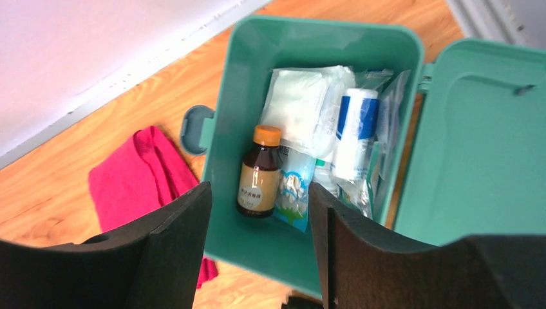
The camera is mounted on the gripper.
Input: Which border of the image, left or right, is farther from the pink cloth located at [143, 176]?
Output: right
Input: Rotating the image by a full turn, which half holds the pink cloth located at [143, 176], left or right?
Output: left
